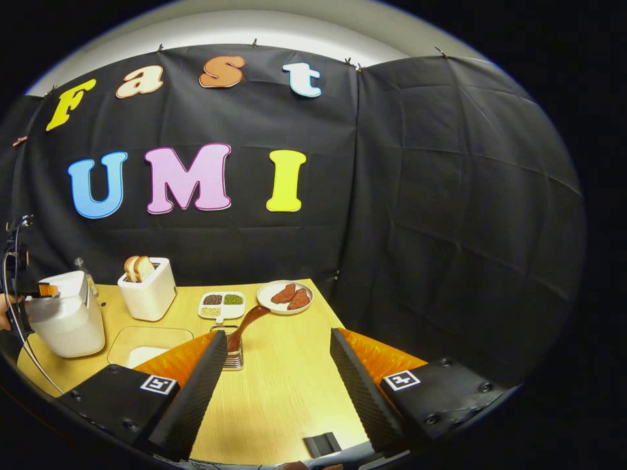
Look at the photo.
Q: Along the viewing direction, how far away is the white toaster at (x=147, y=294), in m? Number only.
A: 0.442
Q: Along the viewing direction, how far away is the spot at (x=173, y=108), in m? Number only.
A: 0.570
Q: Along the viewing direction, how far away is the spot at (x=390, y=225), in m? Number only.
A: 0.881
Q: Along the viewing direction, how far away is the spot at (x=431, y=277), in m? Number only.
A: 0.714
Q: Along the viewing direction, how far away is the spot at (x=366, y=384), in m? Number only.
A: 0.072
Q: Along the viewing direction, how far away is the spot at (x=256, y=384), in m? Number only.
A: 0.338
